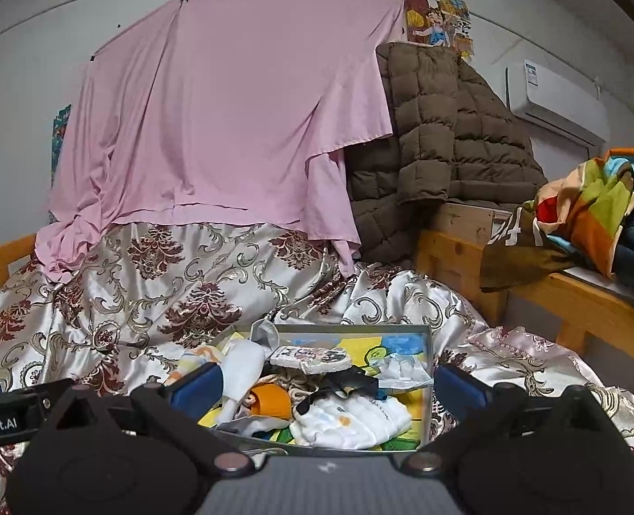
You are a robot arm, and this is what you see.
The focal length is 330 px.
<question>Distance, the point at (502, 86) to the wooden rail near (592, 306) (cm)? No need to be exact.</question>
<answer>147 cm</answer>
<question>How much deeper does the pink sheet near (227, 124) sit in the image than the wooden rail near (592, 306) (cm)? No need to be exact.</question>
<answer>75 cm</answer>
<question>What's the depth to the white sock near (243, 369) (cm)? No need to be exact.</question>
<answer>38 cm</answer>
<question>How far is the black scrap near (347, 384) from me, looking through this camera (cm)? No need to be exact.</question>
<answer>34 cm</answer>
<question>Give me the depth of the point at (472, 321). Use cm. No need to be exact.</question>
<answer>49 cm</answer>
